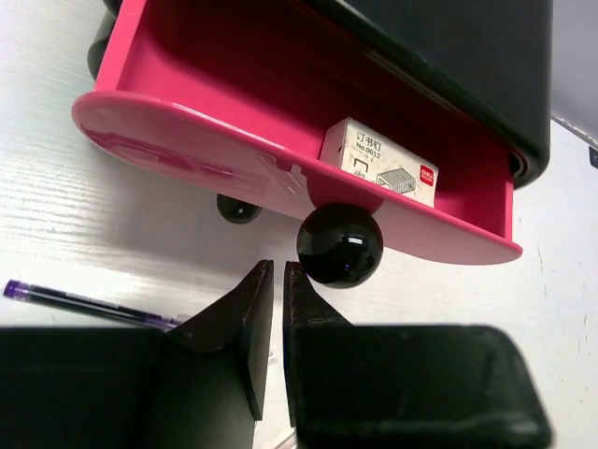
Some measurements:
Q: Is the black knob seen at x=339, y=238 inside 9.5 centimeters of the manipulator's finger tips? True or false?
A: true
